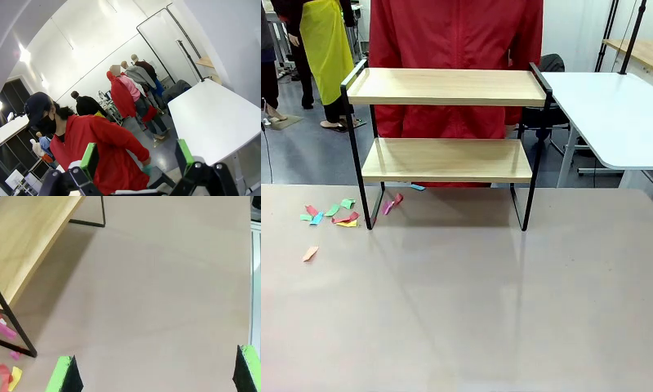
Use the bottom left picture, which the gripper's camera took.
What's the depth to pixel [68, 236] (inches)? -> About 29.6in
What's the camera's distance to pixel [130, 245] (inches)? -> About 28.4in
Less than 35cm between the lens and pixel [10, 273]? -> No
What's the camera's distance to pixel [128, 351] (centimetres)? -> About 54.6cm
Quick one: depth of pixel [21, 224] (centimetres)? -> About 53.6cm
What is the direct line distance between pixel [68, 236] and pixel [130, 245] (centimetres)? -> About 17.2cm
